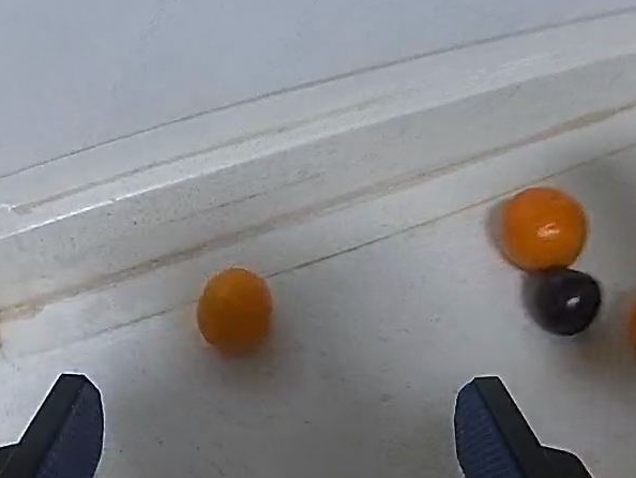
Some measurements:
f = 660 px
The dark fruit at (562, 300) to the small orange at (235, 310), how far (millimeters)?
Approximately 131 mm
What is the depth value of the small orange at (235, 310) (millimeters)?
Approximately 251 mm
How wide must the gripper open to fit around the small orange at (235, 310) (millimeters)?
Approximately 29 mm
